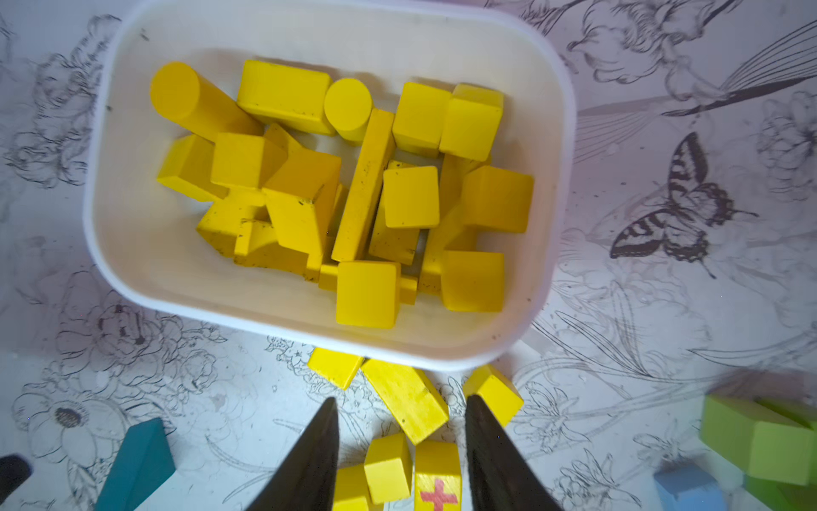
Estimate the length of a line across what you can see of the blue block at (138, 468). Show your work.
Actual size ≈ 3.8 cm
Opposite edges: (114, 459), (165, 480)
Size in the image = √((165 - 114)² + (480 - 459)²) = 55 px
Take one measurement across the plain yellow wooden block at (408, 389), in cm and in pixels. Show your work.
Actual size ≈ 3.2 cm
Opposite edges: (386, 406), (426, 377)
Size in the image = √((426 - 386)² + (406 - 377)²) = 49 px
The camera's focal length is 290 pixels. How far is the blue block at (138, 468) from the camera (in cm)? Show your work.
Depth = focal length · actual size / size in the image = 290 · 3.8 / 55 = 20.0 cm
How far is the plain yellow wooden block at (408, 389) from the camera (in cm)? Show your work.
Depth = focal length · actual size / size in the image = 290 · 3.2 / 49 = 18.9 cm
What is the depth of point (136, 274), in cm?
15.8
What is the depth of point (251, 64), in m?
0.182
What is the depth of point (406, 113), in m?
0.172
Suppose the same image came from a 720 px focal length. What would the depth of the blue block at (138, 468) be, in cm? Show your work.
Depth = focal length · actual size / size in the image = 720 · 3.8 / 55 = 49.7 cm
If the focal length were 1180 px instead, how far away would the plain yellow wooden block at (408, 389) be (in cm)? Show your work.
Depth = focal length · actual size / size in the image = 1180 · 3.2 / 49 = 77.1 cm
